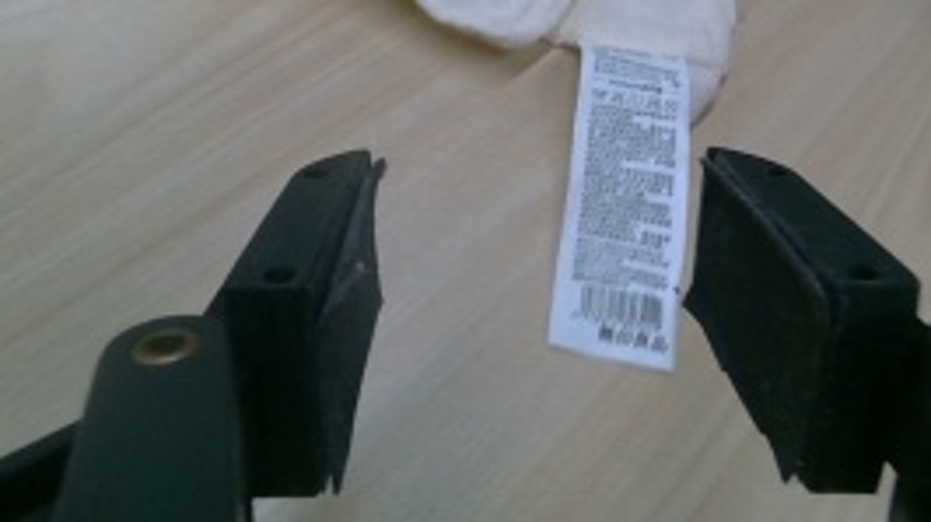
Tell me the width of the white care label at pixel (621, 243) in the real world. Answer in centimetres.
3.0 cm
